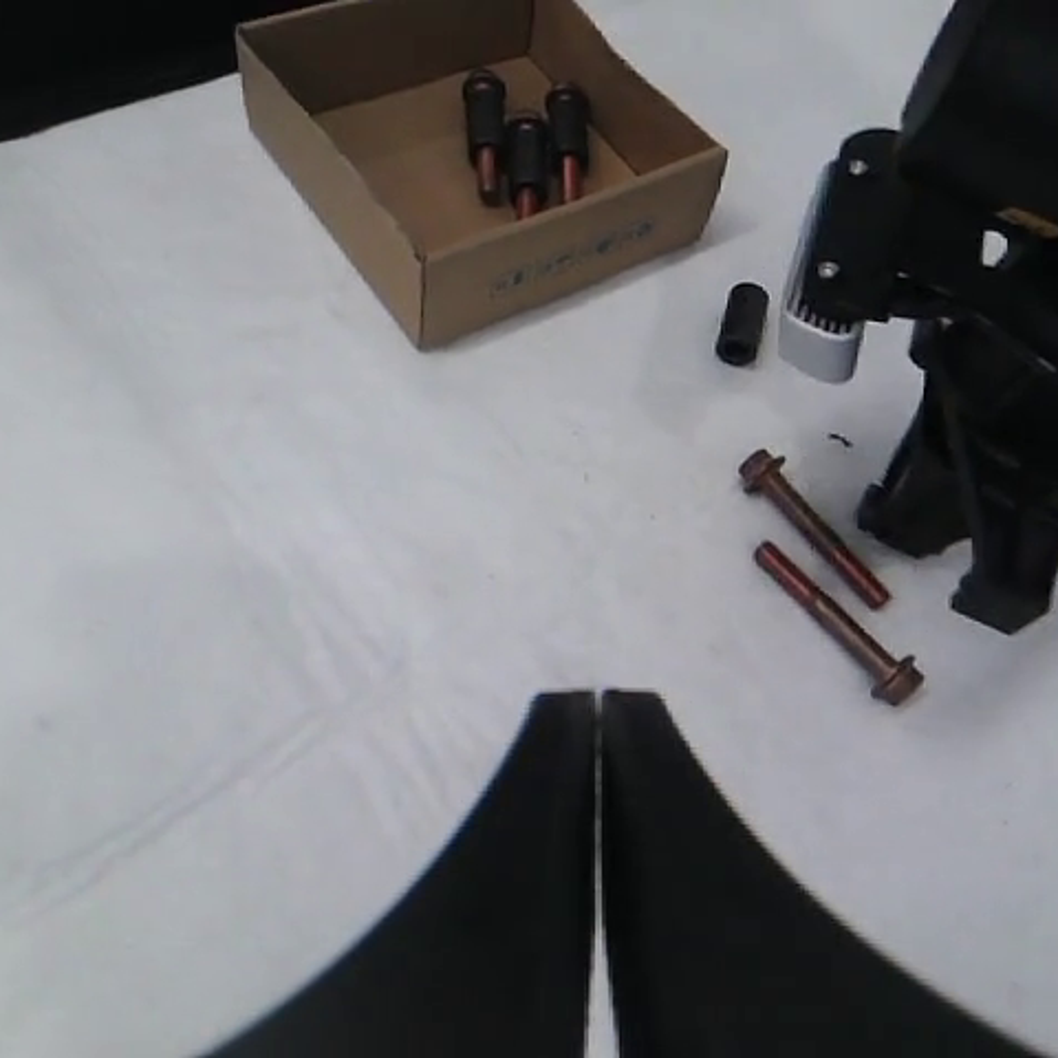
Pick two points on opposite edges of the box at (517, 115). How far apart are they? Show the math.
Physical size ≈ 15.5 cm
Edges: (306, 201), (633, 69)
Apparent size = √((633 − 306)² + (201 − 69)²) = 353 px
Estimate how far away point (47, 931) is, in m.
0.307
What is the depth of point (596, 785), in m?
0.100
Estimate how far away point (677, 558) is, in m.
0.404
